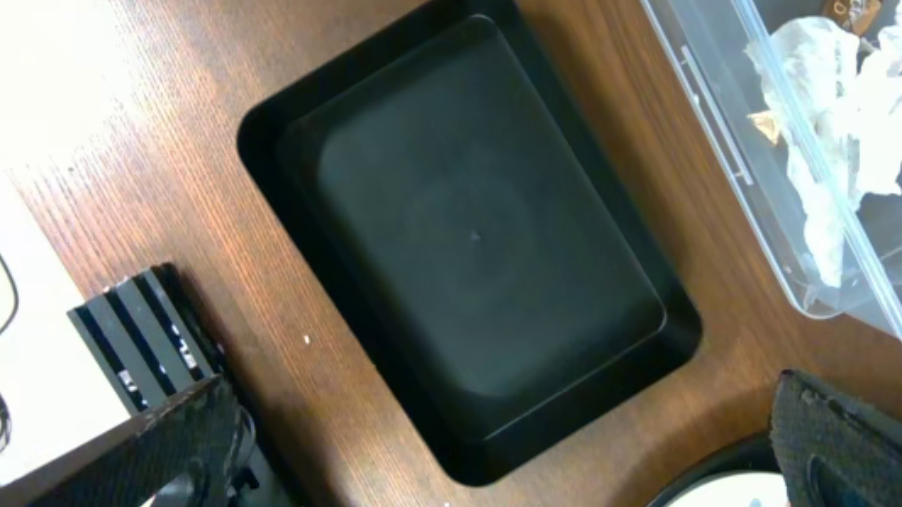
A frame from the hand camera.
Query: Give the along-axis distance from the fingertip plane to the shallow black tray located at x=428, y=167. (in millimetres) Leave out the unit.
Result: 269
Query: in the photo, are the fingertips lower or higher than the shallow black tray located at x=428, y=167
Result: lower
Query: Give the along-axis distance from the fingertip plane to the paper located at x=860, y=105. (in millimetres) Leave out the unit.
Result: 263
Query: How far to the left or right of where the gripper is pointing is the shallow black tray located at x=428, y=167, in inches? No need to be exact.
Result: left 2
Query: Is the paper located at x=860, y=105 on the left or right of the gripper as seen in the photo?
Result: right
